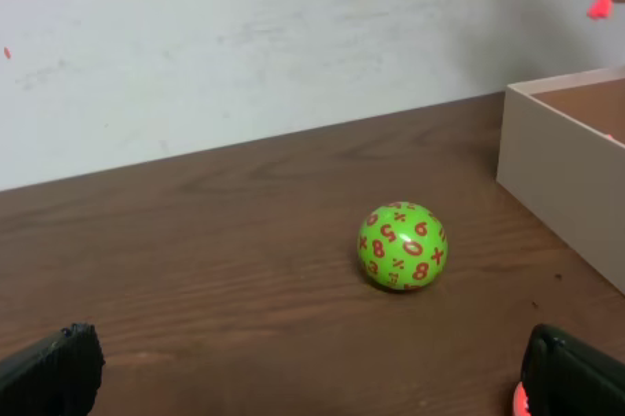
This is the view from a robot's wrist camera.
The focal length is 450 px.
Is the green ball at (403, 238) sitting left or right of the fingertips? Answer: I'd say right.
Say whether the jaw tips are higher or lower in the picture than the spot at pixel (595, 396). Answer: In the picture, the jaw tips appear higher than the spot at pixel (595, 396).
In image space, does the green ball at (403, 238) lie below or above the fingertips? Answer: In the image, the green ball at (403, 238) is above the fingertips.
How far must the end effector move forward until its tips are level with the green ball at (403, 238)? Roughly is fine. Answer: Close to 0.19 metres.
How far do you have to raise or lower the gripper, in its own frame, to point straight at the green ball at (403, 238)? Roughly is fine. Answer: Shift 0.09 metres down.
